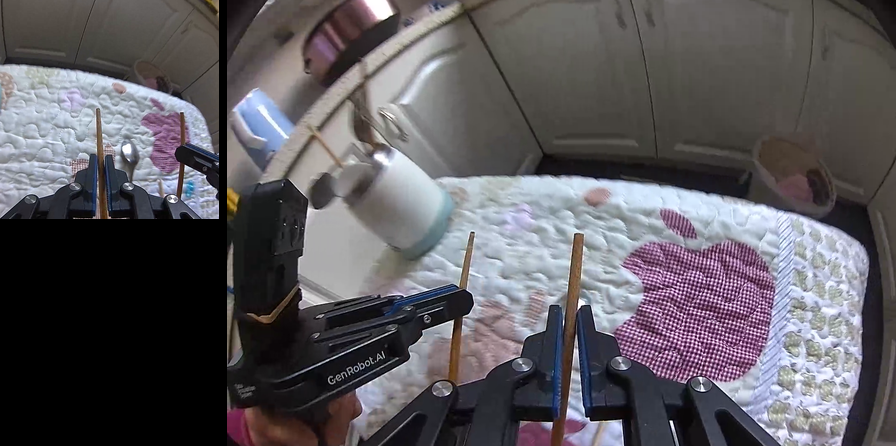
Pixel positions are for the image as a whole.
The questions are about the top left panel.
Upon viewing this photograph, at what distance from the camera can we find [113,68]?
0.92 m

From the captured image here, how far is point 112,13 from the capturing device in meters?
0.59

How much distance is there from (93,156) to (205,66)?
1136 millimetres

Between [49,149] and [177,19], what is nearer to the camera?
[49,149]

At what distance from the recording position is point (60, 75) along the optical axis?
0.702ft

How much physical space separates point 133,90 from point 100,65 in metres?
0.69

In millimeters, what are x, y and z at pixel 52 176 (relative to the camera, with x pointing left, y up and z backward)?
(65, -76, -142)

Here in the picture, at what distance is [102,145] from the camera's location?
0.422ft

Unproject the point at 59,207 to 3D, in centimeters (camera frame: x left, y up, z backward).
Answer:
(2.5, -4.9, -5.6)

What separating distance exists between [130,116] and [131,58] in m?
0.72

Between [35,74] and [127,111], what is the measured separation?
15.8 cm

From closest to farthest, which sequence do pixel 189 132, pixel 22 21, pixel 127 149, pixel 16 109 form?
pixel 16 109, pixel 127 149, pixel 189 132, pixel 22 21

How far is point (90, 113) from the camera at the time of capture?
20.3 centimetres

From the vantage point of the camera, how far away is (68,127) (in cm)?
17.9

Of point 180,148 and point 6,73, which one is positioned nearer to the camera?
point 180,148

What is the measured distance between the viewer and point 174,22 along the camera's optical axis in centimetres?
61.4

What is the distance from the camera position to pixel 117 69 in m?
0.93
